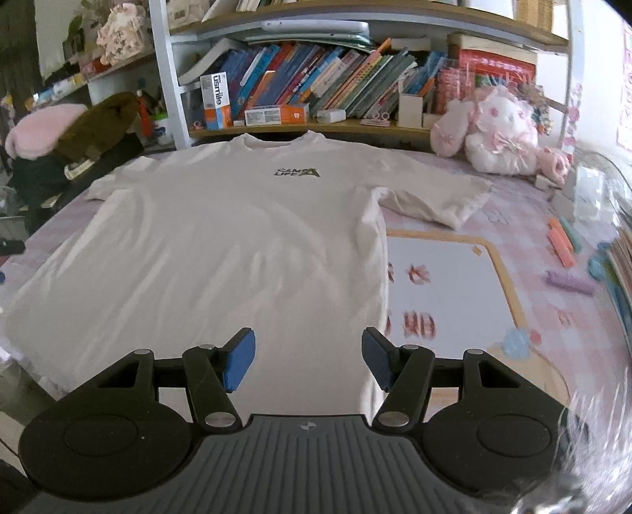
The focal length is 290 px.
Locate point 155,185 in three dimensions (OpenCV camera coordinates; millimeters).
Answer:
(-288, -149, 500)

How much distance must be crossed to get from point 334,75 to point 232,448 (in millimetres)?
718

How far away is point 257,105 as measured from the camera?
2.151 ft

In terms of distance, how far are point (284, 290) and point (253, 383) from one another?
0.309ft

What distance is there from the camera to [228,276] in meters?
0.289

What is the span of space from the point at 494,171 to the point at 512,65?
302mm

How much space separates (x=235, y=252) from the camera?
0.320 metres

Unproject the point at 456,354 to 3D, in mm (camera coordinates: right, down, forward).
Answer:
(118, 72, 205)

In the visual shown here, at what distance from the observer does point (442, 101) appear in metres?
0.523

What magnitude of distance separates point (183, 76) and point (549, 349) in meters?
0.855

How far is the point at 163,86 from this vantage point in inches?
22.74

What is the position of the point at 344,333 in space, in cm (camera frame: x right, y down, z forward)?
(2.9, 5.3, 22.0)

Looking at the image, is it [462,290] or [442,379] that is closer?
[442,379]

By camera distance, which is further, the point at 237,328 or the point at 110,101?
the point at 110,101

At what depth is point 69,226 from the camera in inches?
17.26

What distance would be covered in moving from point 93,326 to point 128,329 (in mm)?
51

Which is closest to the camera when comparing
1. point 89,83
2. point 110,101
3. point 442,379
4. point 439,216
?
point 442,379

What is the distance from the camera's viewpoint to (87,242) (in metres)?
0.370

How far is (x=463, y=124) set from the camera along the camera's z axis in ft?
1.500

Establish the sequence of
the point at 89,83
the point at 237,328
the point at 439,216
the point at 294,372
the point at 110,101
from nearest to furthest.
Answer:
the point at 294,372 → the point at 237,328 → the point at 439,216 → the point at 110,101 → the point at 89,83

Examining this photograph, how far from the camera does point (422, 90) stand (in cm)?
50.3

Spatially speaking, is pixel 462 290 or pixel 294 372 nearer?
pixel 294 372

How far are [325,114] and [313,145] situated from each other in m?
0.102
